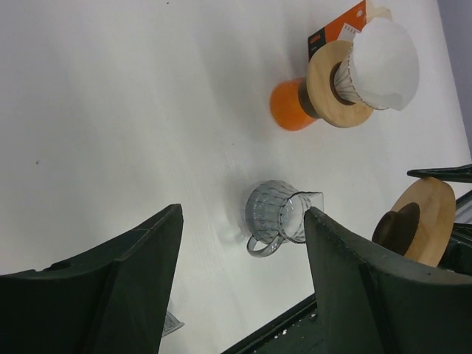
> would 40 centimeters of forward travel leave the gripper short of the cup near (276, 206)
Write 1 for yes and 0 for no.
0
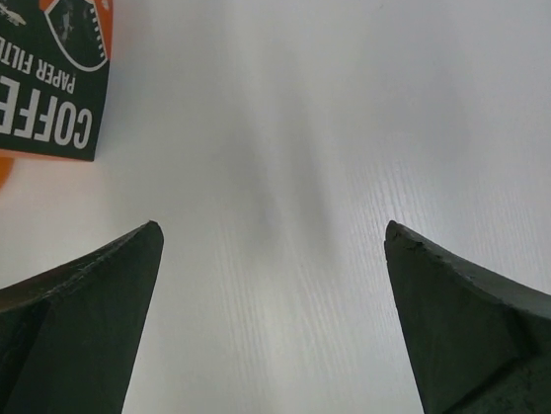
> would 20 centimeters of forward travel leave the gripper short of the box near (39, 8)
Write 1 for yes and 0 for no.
0
